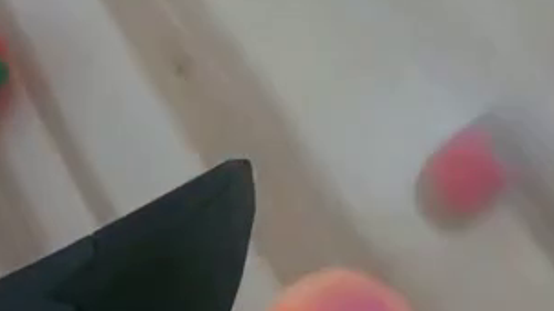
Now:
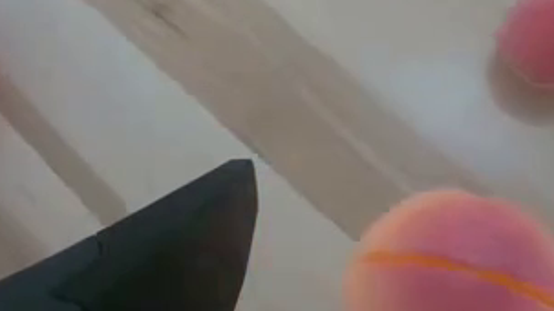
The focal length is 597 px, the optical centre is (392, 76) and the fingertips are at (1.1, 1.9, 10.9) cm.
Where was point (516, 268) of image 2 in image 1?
out of view
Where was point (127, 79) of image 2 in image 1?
[144, 117]
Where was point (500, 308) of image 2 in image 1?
out of view
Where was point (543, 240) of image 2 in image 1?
out of view
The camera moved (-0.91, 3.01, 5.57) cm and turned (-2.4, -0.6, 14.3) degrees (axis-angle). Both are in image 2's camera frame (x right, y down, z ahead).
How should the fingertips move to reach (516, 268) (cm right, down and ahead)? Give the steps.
Match in image 1: out of view, so can't triangulate
Depth by eye: about 12.4 cm
Right of the camera = (x - centre x) * depth / focal length = (516 - 392) * 12.4 / 597 = 2.6 cm
Down from the camera = (y - centre y) * depth / focal length = (268 - 76) * 12.4 / 597 = 4.0 cm
Offset = (right, down, depth) - fingertips = (2.6, 4.0, 12.4) - (1.1, 1.9, 10.9) = (1.5, 2.1, 1.5) cm
Would closing now pinch that exact spot? no
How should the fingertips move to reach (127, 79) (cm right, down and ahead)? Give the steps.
Match in image 1: (144, 117)
Lens distortion: small
Corrected for the turn = (144, 117) rotated by (2.4, 0.6, -14.3) degrees = (167, 151)
Disparity in y = 151 - 79 = 72 px
Pixels from centre = 151 - 76 = 75 px
Depth = (focal length * move down - pixels from centre * move ahead) / disparity = (597 * 3.01 - 75 * 5.57) / 72 = (1796.97 - 417.75) / 72 = 1379.22 / 72 = 19.2 cm
Right of the camera = (x - centre x) * depth / focal length = (127 - 392) * 19.2 / 597 = -8.5 cm
Down from the camera = (y - centre y) * depth / focal length = (79 - 76) * 19.2 / 597 = 0.1 cm
Offset = (right, down, depth) - fingertips = (-8.5, 0.1, 19.2) - (1.1, 1.9, 10.9) = (-9.6, -1.8, 8.3) cm
Would closing now pinch that exact spot? no
